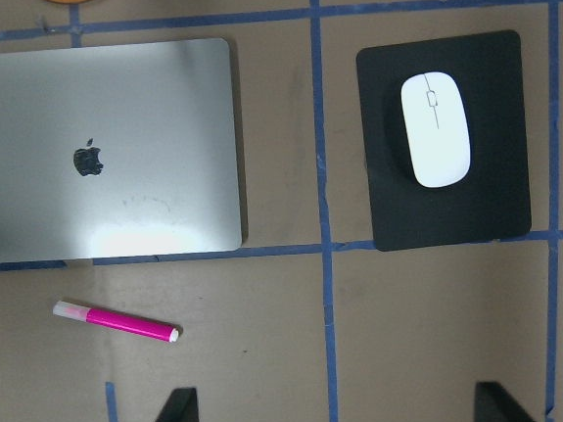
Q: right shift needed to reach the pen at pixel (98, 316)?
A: nope
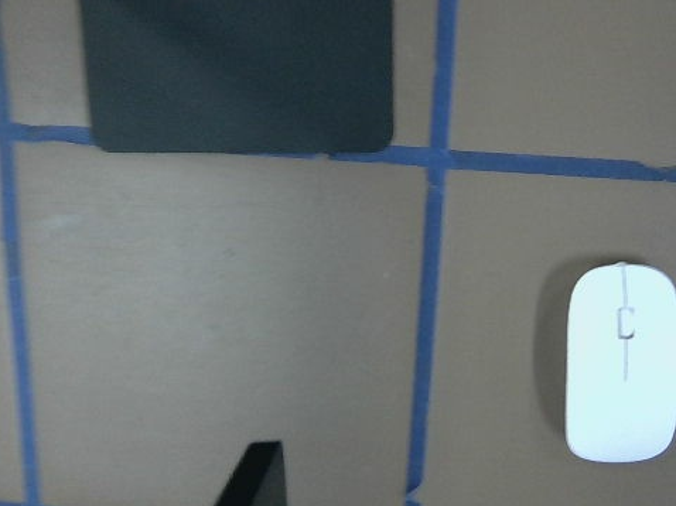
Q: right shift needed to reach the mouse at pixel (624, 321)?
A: yep
